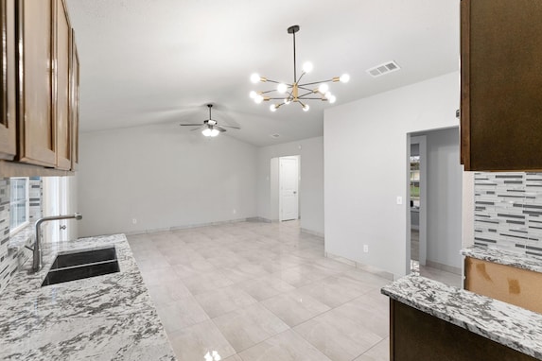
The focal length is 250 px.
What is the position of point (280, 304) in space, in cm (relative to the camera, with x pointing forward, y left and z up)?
(303, -11, -147)

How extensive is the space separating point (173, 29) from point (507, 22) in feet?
7.19

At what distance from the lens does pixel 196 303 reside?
304cm

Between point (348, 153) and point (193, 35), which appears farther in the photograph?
point (348, 153)

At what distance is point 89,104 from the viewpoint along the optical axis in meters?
3.83

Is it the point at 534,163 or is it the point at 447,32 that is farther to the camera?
the point at 447,32

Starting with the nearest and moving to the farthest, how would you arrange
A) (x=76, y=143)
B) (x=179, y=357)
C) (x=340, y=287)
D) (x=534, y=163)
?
(x=534, y=163) → (x=76, y=143) → (x=179, y=357) → (x=340, y=287)

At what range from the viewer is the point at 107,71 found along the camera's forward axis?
2.75m

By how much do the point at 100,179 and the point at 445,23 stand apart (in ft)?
22.7

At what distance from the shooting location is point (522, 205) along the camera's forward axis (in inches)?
82.4

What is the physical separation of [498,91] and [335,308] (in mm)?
2762

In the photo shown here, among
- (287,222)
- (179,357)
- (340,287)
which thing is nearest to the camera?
(179,357)

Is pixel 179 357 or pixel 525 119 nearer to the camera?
pixel 525 119

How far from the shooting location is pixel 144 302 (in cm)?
121

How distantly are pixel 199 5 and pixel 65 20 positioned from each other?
3.48 feet

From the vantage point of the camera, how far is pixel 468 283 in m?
1.94

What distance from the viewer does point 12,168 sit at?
1.63 feet

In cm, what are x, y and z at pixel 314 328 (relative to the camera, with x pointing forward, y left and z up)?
(256, -43, -147)

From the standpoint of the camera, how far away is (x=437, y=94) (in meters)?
3.18

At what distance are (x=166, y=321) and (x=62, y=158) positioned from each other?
232 centimetres

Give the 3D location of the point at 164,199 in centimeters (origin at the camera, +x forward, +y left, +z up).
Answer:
(686, 292, -53)

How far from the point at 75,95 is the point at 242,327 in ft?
7.96

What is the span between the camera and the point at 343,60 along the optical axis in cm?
295
